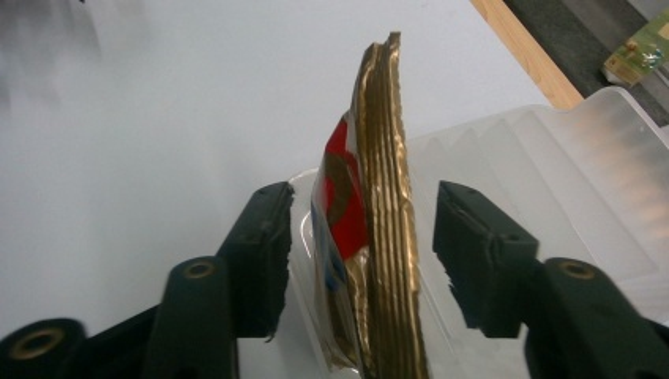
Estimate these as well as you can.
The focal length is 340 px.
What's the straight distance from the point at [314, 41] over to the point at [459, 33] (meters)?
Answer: around 0.152 meters
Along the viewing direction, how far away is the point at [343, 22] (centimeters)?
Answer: around 34.8 centimeters
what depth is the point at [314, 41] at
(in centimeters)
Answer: around 33.5 centimeters
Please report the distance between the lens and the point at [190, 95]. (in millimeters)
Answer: around 301 millimeters
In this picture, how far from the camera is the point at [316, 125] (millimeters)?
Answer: around 299 millimeters
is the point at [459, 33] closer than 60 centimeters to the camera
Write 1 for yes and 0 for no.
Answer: 1
